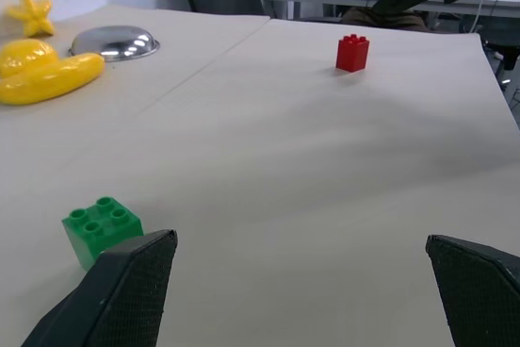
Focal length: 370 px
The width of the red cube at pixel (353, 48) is 4.0 centimetres.
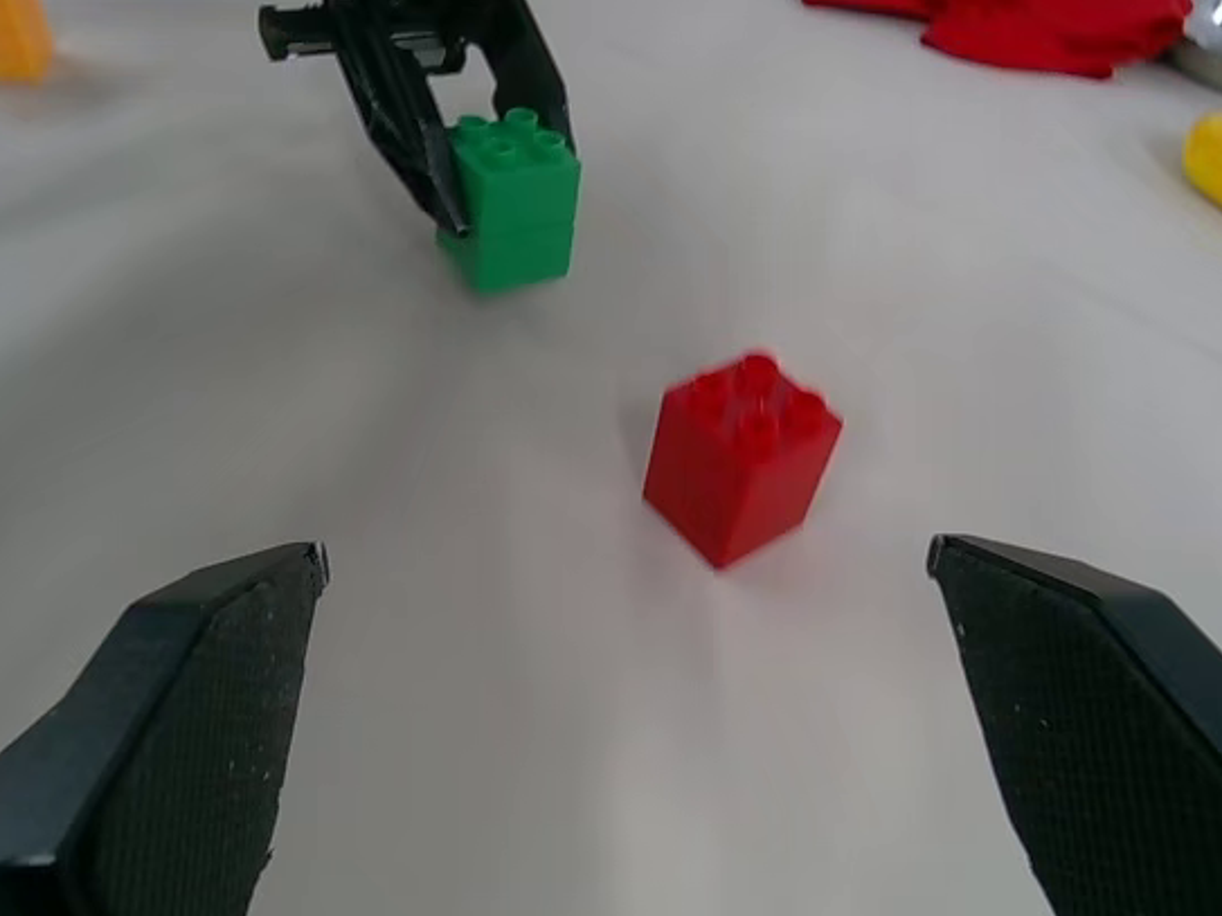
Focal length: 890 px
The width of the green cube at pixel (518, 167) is 3.4 centimetres.
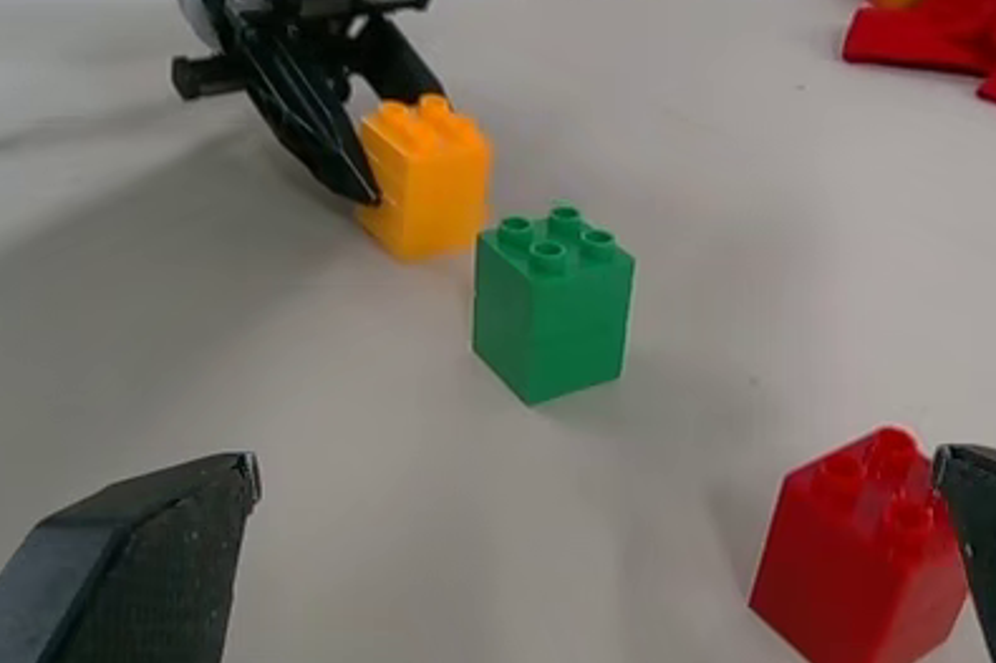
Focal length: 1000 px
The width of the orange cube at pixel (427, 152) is 3.6 centimetres.
